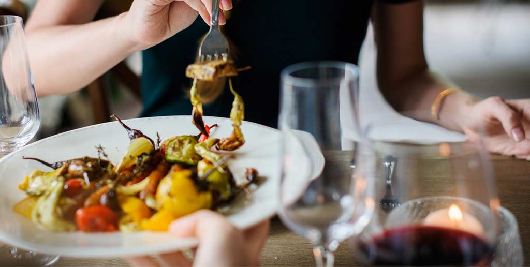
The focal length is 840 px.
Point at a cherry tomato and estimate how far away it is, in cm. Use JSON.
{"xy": [96, 219], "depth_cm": 69.9}
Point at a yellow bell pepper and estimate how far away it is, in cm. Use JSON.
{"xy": [176, 200], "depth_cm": 70.0}
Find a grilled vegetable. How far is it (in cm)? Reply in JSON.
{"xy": [81, 167], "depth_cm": 77.6}
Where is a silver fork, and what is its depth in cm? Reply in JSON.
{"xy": [388, 194], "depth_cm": 70.3}
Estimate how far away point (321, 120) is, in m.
0.62
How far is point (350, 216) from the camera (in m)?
0.63
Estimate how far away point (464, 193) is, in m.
0.65
